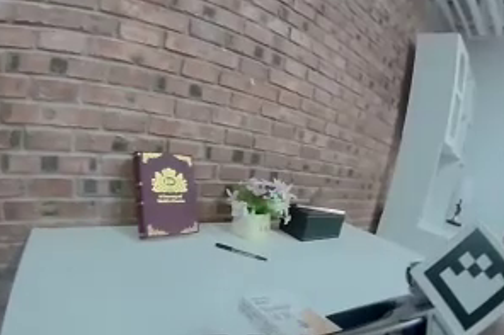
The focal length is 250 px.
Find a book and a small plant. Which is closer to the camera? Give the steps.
Book: at (167, 193), depth ≈ 65.5 cm
Small plant: at (251, 198), depth ≈ 75.7 cm
Comparison: 65.5 < 75.7
Closer: book
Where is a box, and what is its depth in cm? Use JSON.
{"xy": [310, 221], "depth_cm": 80.0}
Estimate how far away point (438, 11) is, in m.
1.42
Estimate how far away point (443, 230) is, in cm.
133.2
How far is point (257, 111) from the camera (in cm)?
83.4
